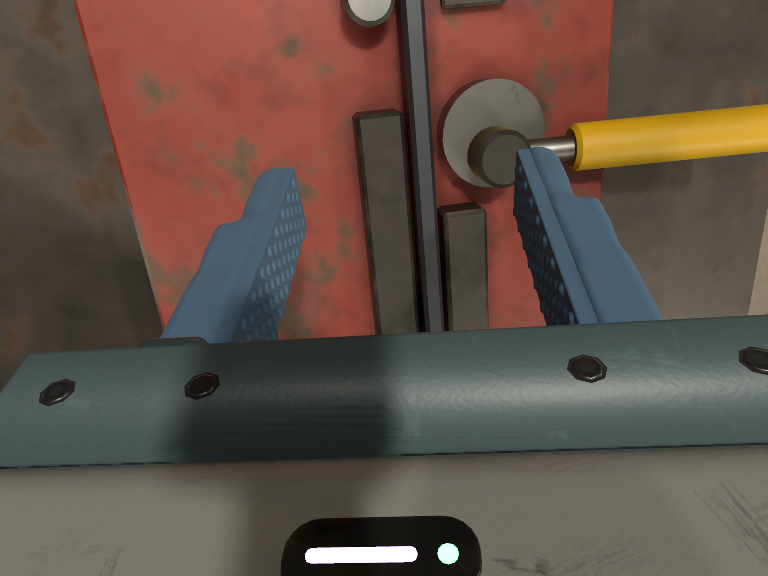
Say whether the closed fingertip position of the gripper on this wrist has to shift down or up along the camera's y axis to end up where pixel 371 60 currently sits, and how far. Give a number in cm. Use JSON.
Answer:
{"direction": "up", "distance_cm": 7.6}

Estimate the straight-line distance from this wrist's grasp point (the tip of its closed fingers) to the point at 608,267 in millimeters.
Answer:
71

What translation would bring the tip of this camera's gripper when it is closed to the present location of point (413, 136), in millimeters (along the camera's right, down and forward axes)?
(7, -40, 92)

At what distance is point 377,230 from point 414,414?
20.5cm

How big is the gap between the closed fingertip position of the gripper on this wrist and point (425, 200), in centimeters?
10.5

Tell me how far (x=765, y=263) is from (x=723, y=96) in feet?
4.317

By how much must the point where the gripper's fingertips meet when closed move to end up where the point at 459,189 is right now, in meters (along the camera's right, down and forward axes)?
(0.032, -0.022, 0.124)

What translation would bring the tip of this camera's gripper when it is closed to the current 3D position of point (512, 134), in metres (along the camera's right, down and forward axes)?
(0.051, -0.040, 0.087)

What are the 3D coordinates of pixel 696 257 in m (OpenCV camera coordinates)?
(0.200, -0.020, 0.358)

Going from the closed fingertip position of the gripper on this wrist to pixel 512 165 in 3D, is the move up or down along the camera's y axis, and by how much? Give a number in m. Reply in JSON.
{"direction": "up", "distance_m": 0.027}

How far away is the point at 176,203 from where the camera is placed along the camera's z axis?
267 mm

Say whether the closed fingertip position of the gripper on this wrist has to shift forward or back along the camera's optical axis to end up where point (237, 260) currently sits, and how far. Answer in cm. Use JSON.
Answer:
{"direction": "back", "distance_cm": 4.0}

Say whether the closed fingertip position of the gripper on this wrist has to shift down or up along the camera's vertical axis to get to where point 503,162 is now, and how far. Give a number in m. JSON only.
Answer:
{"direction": "up", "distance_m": 0.028}

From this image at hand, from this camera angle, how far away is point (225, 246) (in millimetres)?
126

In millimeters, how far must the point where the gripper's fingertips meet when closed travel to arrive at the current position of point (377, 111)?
108

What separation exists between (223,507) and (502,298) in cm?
26.8

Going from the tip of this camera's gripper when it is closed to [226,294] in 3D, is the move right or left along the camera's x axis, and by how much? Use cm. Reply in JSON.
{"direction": "left", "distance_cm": 3.8}

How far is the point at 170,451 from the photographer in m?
0.067

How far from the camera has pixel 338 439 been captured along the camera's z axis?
0.066 meters

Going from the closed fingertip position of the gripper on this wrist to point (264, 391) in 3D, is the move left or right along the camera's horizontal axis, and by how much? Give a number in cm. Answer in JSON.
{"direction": "left", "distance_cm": 2.2}
